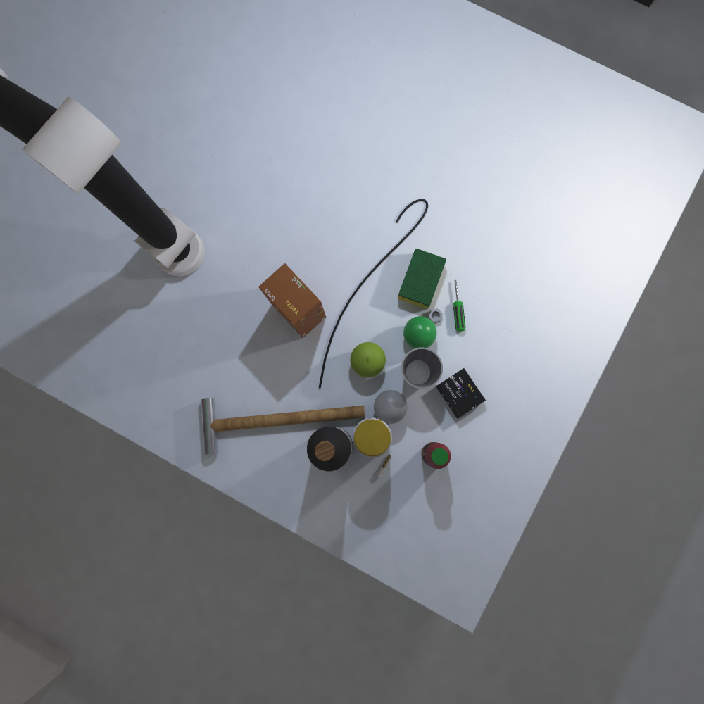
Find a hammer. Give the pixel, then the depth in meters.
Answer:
(267,420), 1.243 meters

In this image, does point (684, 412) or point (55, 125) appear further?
point (684, 412)

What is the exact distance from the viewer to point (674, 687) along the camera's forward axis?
1972 mm

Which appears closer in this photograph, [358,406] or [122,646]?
[358,406]

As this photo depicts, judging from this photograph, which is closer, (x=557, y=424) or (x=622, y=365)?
(x=557, y=424)

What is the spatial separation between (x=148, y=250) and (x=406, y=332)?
1.688 ft

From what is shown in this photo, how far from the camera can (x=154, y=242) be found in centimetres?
113.2

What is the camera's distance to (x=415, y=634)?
6.586 ft

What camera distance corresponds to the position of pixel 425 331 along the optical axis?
121.7 cm

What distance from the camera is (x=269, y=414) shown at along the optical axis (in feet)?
4.119

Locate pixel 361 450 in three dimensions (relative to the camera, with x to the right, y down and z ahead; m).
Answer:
(0.017, 0.177, 1.127)

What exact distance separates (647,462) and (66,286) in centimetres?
181.0

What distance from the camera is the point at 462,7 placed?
1.370m

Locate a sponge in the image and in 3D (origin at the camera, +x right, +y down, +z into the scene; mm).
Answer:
(422, 278), at (141, -148, 1259)

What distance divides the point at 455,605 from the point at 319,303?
0.642 meters

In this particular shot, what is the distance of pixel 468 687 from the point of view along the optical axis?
1984 millimetres

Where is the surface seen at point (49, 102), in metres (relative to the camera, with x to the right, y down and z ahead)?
(-0.659, -0.544, 1.363)

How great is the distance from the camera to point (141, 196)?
96.3 cm

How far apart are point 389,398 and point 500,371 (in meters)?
0.243
